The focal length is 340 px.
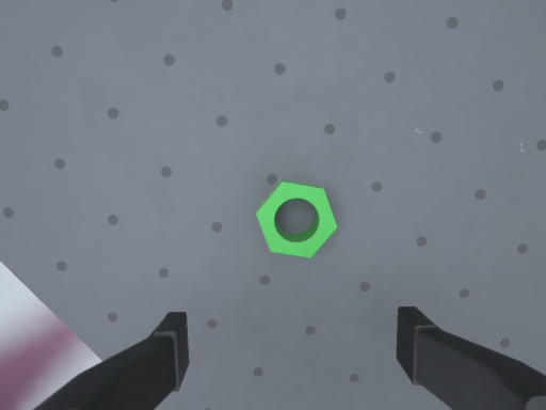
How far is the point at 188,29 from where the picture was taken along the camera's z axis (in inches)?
7.34

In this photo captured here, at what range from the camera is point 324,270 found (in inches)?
8.16

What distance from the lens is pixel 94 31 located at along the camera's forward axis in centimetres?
18.6

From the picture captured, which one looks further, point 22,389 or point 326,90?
point 22,389

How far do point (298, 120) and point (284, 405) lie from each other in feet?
0.60

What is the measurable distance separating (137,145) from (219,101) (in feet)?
0.18

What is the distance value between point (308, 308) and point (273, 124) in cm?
11.4

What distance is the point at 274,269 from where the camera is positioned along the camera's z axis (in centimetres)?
20.7

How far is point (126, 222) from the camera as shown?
20.2cm

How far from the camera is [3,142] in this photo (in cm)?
19.5

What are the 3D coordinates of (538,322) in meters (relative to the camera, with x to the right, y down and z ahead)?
(0.167, 0.074, 0.213)

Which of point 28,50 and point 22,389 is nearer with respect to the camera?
point 28,50

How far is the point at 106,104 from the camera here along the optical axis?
0.19 meters

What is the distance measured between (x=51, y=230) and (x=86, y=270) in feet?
0.10

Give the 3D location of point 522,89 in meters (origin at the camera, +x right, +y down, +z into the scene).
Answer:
(0.141, -0.066, 0.192)

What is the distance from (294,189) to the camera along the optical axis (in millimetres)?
179

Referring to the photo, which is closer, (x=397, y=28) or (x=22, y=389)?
(x=397, y=28)
